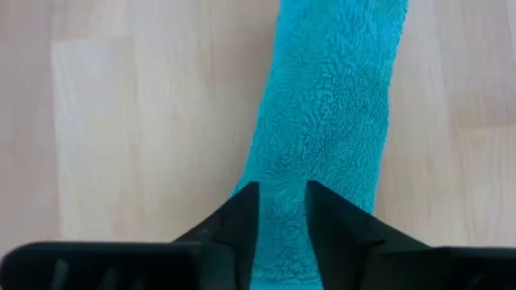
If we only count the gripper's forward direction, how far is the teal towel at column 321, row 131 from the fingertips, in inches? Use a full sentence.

The axial distance from the jaws to the teal towel at column 321, row 131 is 0.9 in.

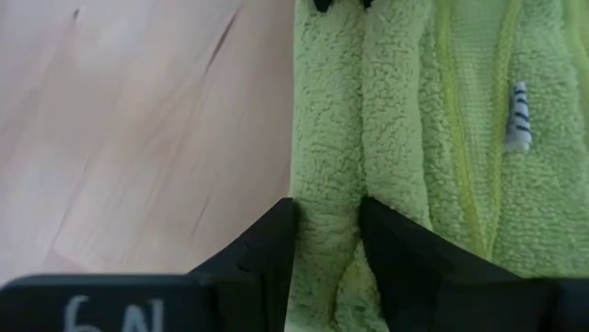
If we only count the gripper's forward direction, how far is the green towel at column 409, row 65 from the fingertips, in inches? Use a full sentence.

The axial distance from the jaws to the green towel at column 409, row 65 is 0.6 in.

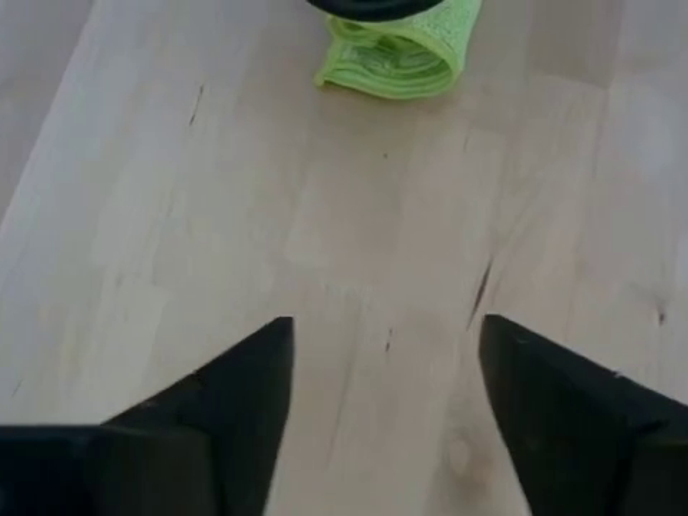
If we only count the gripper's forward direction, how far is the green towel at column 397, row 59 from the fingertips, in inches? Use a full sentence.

The axial distance from the jaws to the green towel at column 397, row 59 is 5.9 in.

